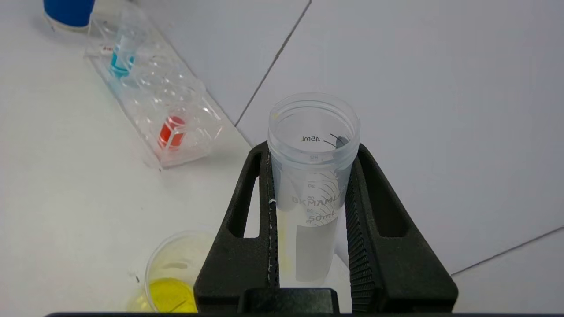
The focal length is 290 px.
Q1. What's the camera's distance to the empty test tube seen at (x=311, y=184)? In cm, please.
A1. 14.6 centimetres

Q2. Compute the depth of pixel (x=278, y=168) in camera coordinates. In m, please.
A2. 0.151 metres

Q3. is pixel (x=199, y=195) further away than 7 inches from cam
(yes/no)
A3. yes

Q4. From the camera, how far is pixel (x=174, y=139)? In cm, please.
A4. 37.0 centimetres

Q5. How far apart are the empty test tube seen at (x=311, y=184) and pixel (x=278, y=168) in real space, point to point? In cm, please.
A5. 1.9 centimetres

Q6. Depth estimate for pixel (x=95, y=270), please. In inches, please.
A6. 10.9 inches

